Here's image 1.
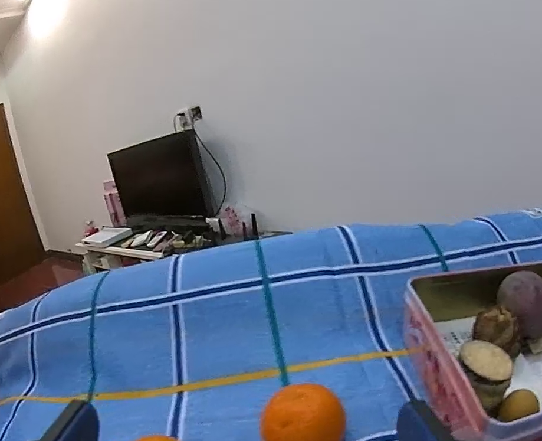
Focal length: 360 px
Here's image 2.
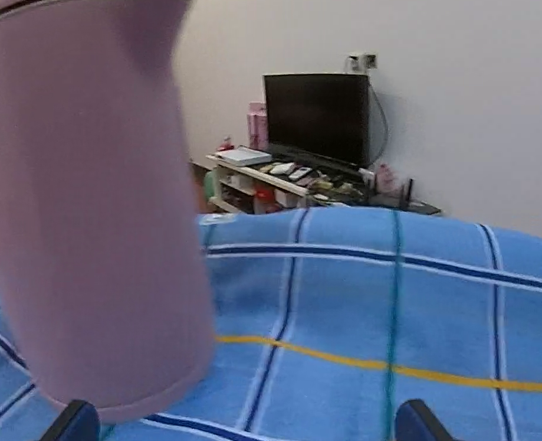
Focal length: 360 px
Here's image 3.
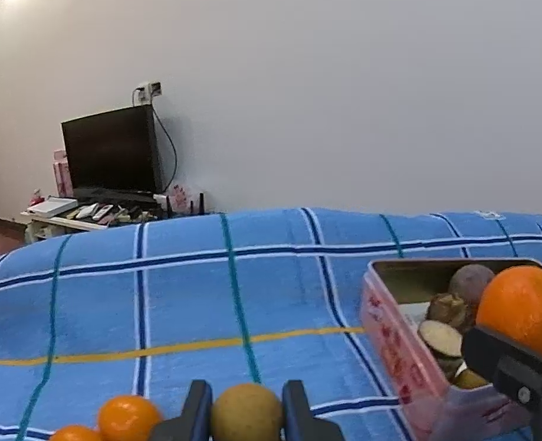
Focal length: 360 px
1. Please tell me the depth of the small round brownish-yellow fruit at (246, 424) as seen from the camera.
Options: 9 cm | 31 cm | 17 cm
9 cm
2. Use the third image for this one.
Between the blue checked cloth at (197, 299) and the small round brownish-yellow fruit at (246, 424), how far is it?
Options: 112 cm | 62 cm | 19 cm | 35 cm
19 cm
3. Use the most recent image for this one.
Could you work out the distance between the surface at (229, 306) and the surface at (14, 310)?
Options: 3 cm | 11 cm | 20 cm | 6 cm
20 cm
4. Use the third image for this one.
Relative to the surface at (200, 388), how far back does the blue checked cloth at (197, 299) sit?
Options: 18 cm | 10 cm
18 cm
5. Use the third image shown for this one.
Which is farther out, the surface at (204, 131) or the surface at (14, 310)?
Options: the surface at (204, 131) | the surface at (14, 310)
the surface at (204, 131)
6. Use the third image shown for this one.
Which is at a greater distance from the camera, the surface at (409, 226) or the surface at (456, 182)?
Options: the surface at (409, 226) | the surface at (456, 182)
the surface at (456, 182)
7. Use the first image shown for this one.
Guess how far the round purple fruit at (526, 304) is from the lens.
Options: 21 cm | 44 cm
21 cm
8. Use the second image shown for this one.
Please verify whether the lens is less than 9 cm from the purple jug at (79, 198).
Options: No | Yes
No
